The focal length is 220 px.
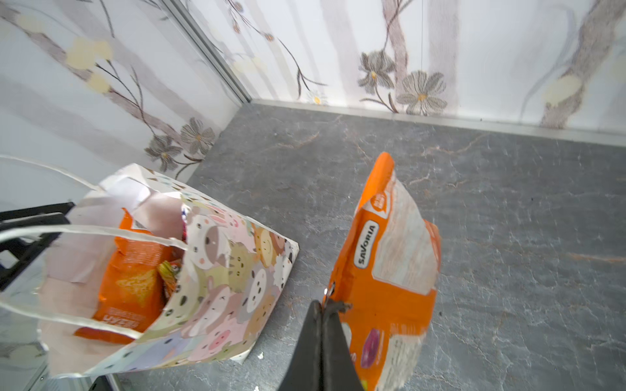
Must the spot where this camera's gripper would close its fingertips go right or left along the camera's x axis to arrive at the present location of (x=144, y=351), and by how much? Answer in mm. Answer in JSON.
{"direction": "left", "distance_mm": 142}

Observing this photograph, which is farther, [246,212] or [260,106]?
[260,106]

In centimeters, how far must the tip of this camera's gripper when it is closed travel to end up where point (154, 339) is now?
16.9

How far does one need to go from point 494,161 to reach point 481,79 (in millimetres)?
136

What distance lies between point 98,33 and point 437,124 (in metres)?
0.759

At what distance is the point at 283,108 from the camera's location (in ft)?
2.191

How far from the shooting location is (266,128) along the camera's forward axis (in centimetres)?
65.4

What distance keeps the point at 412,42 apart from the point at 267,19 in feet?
1.056

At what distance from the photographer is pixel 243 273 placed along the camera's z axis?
10.04 inches

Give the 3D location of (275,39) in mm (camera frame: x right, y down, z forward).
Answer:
(-112, -336, 537)

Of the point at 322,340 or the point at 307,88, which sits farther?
the point at 307,88

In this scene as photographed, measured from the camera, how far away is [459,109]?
0.446 m

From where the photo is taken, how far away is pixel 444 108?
0.461 m

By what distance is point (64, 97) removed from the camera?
476 mm

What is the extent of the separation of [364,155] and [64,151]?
2.192ft

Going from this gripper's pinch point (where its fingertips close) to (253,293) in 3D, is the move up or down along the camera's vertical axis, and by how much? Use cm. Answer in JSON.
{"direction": "down", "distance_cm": 7.6}

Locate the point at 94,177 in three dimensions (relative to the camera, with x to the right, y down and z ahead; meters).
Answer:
(-0.561, -0.024, 0.545)

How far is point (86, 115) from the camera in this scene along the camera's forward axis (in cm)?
50.9

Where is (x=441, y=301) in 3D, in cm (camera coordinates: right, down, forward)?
(16.8, 15.0, 31.1)

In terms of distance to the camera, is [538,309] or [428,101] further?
[428,101]

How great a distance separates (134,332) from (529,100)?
0.629m

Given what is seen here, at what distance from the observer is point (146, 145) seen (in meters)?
0.613

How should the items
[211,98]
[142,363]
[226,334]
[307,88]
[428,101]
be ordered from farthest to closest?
[211,98], [307,88], [428,101], [226,334], [142,363]

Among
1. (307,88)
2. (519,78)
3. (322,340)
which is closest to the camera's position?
(322,340)

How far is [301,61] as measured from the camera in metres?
0.551

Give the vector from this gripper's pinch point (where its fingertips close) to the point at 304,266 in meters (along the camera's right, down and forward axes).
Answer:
(-0.030, 0.087, 0.319)

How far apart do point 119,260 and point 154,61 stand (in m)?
0.543
